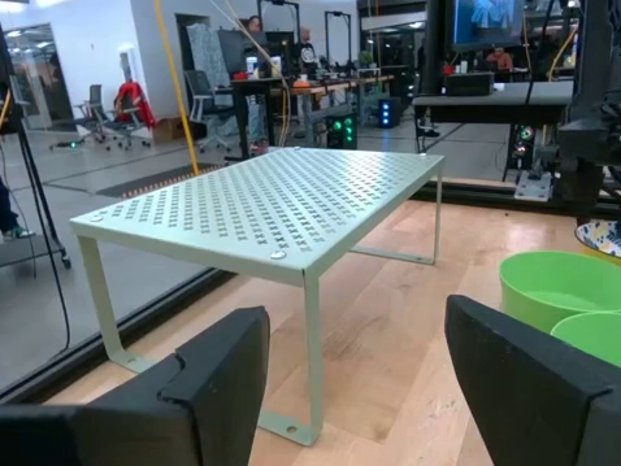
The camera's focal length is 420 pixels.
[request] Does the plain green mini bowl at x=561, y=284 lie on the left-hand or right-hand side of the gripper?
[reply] right
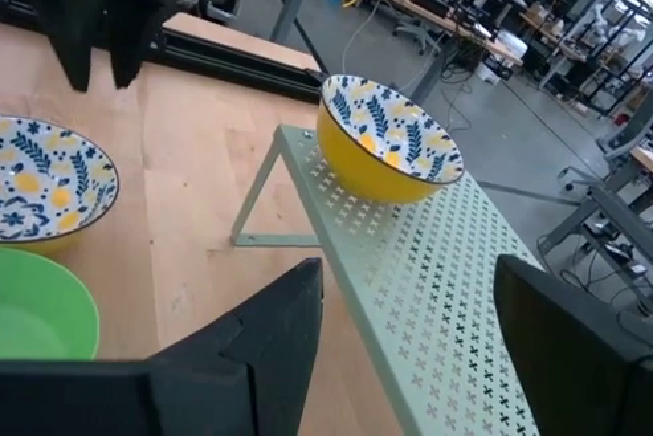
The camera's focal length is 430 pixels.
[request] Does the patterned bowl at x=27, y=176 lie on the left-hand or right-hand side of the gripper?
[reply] left
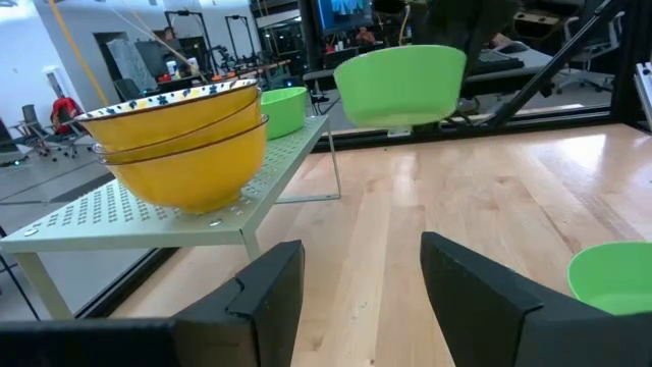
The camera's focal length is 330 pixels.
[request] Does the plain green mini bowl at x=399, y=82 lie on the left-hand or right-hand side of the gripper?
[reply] right
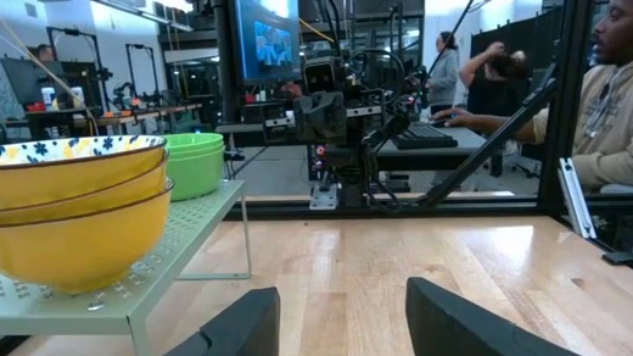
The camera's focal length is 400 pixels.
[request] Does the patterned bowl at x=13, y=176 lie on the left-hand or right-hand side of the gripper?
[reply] left
